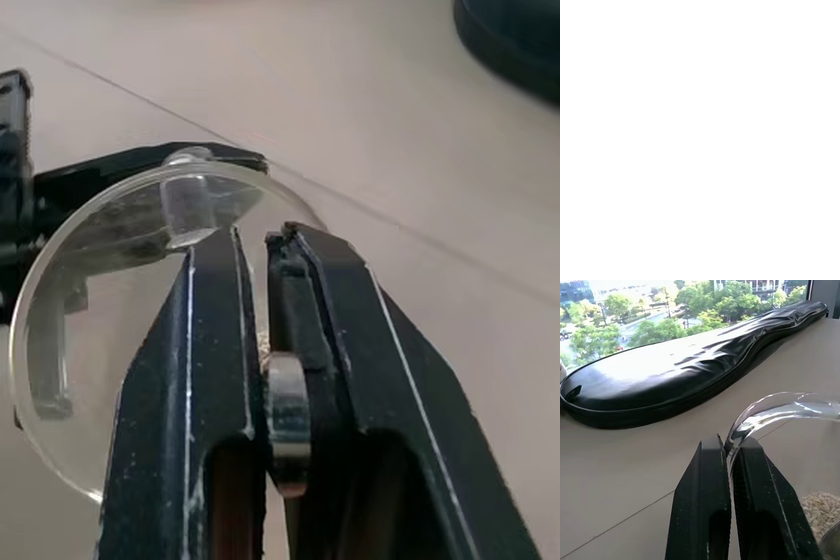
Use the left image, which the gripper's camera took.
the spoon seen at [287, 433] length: 1.5 centimetres
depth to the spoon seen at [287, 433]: 5.8 centimetres
